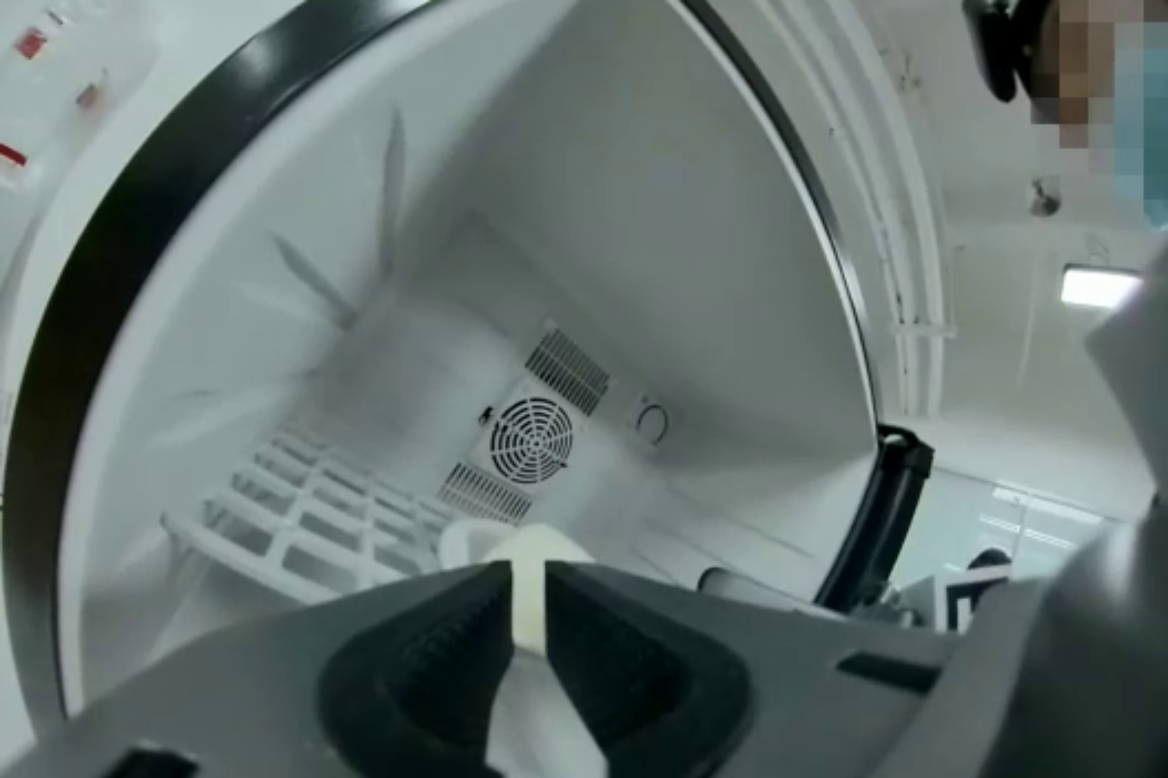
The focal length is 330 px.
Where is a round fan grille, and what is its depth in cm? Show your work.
Position in the image: (533, 433)
Opposite edges: (531, 397), (531, 482)
Size in pixels = 482 - 397 = 85 px
Real size ~ 7.8 cm
Distance = focal length * real size / size in pixels = 330 * 7.8 / 85 = 30.3 cm
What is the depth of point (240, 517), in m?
0.092
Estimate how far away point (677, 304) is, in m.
0.229
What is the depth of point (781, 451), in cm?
28.1
